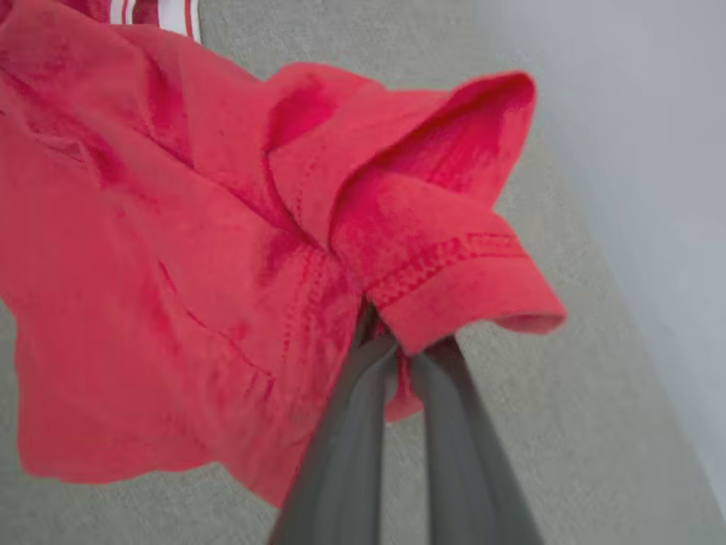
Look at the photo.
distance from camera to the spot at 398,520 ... 22.0 cm.
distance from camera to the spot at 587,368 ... 27.5 cm.
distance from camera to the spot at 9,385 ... 19.5 cm.
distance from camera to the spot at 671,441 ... 29.5 cm.
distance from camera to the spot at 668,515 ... 28.2 cm.
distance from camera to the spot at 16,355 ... 19.2 cm.
